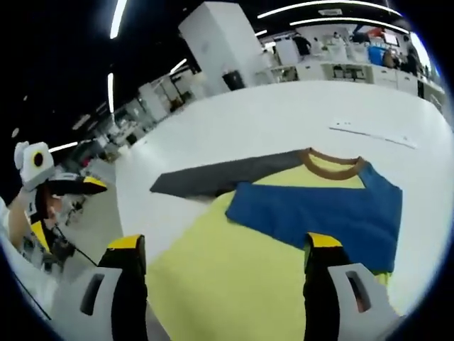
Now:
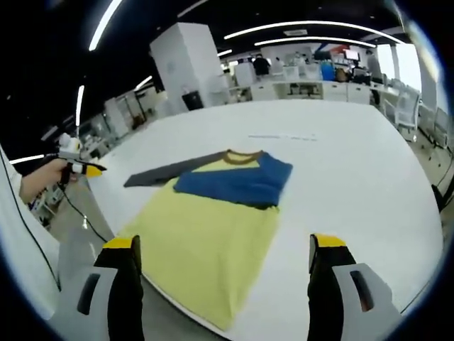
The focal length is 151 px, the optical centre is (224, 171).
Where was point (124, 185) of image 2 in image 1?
[151, 189]
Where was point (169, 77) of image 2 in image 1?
[204, 56]
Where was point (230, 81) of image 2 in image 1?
[273, 60]
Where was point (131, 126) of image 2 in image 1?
[169, 110]
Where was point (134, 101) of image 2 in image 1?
[170, 85]
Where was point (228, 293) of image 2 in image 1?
out of view
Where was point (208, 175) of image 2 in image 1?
[283, 195]
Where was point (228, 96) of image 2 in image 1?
[270, 77]
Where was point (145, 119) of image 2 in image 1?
[183, 102]
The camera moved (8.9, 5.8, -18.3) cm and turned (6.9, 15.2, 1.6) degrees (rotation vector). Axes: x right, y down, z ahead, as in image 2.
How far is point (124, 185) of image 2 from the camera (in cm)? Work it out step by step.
Match in image 1: (151, 189)
Lens distortion: too large to triangulate
Depth: about 56.0 cm
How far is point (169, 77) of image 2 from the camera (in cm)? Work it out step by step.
Match in image 1: (204, 56)
Lens distortion: too large to triangulate
Depth: about 272.6 cm
